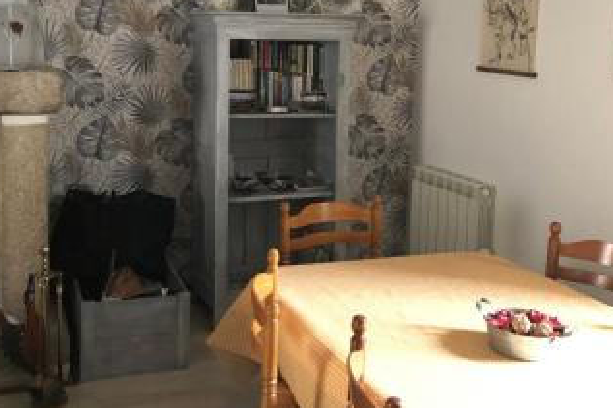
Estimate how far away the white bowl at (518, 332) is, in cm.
188.7
